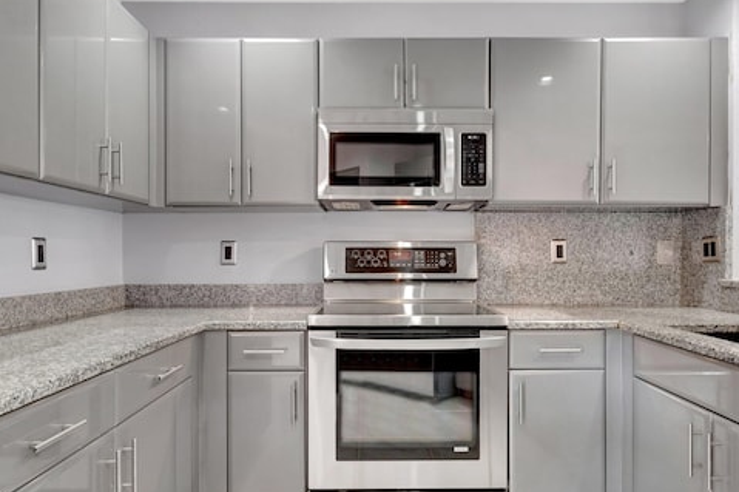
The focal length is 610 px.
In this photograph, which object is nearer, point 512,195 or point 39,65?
point 39,65

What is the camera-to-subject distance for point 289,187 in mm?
2576

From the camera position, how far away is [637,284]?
287 cm

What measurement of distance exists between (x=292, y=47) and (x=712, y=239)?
200 centimetres

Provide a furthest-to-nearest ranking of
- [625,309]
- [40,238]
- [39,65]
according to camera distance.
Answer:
1. [625,309]
2. [40,238]
3. [39,65]

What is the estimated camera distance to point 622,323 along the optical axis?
2.25 metres

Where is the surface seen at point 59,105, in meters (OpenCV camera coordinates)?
(-0.87, -0.39, 1.74)

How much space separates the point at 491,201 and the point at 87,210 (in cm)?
172

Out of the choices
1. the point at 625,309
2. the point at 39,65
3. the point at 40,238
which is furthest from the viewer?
the point at 625,309

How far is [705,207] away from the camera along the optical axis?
8.59 feet

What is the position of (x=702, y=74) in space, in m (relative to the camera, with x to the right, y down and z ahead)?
(1.41, -0.72, 2.56)

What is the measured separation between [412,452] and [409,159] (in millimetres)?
1169

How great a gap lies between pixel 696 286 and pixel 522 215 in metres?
0.85

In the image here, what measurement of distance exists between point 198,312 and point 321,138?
0.92 metres

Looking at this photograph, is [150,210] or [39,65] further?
[150,210]

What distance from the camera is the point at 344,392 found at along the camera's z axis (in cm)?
228

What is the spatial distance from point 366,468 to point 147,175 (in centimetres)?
145

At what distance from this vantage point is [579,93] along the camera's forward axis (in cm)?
257

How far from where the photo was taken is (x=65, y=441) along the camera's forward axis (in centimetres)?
130

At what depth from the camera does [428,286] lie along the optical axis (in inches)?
110

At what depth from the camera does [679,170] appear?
8.38 ft

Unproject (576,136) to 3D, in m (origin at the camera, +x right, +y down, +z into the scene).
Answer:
(0.88, -0.46, 2.57)

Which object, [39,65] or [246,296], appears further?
[246,296]
